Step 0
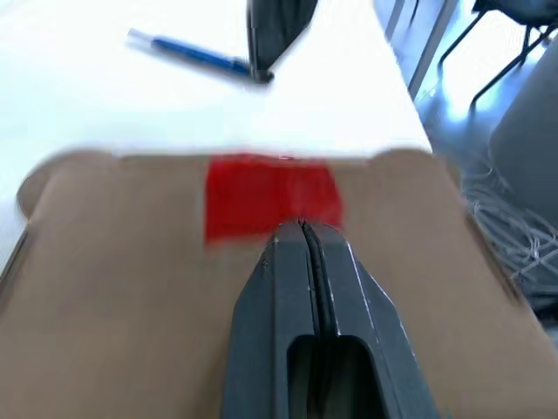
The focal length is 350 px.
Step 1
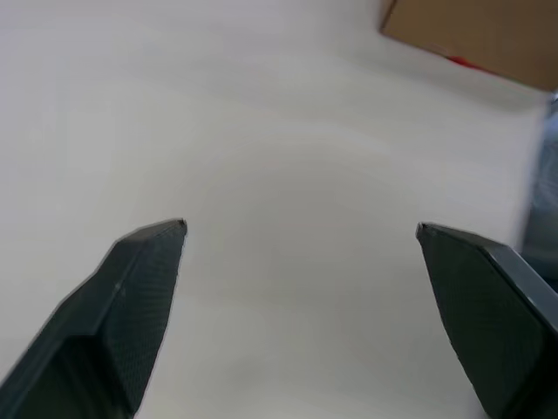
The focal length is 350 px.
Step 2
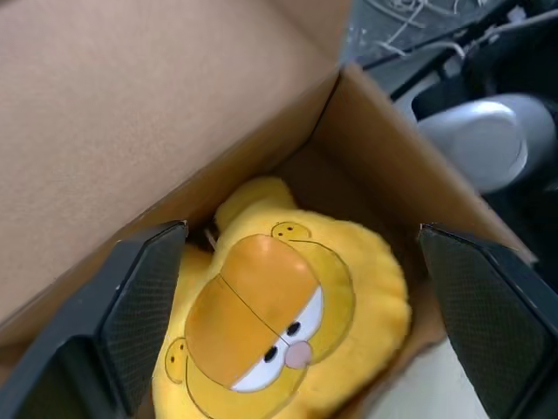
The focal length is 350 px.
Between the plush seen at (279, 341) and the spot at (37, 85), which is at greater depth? the spot at (37, 85)
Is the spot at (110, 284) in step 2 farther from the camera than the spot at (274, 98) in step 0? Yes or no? no
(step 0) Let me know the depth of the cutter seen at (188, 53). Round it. 32cm
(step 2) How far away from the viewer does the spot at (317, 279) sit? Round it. 13cm
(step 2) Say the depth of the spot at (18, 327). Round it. 11cm
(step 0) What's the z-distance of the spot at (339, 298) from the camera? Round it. 6cm
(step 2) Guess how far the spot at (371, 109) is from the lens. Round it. 14cm
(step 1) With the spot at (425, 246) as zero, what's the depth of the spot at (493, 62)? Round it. 16cm
